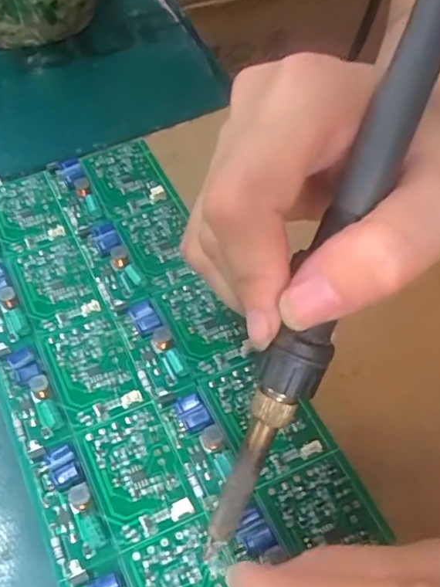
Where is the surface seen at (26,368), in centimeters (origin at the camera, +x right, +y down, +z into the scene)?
(-7.6, 3.0, 19.9)

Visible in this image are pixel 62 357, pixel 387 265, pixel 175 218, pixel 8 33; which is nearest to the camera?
pixel 387 265

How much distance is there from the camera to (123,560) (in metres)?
0.167

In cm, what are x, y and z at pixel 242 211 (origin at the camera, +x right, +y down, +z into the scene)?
(0.5, -1.9, 13.4)

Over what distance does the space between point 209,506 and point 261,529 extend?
1.9 centimetres

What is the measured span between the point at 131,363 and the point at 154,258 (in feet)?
0.177

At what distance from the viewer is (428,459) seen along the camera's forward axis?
204mm

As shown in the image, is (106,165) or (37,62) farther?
(37,62)

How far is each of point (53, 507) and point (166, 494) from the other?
0.040m

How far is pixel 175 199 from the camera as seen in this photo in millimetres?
259

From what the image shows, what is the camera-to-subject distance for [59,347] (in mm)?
211

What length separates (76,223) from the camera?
0.247m

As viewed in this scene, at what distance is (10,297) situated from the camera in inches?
8.50

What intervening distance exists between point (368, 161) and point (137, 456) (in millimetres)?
123

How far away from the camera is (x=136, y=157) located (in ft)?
0.903

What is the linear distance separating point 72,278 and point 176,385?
2.74 inches

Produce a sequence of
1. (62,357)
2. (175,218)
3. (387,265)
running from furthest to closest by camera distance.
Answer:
(175,218) → (62,357) → (387,265)

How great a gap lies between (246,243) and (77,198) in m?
0.143

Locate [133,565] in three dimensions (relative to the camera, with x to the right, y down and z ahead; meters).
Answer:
(-0.029, 0.090, 0.166)

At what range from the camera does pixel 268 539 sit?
6.67 inches

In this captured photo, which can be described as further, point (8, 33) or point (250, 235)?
point (8, 33)

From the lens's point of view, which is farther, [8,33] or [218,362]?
[8,33]

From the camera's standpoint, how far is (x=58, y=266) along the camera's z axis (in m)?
0.234
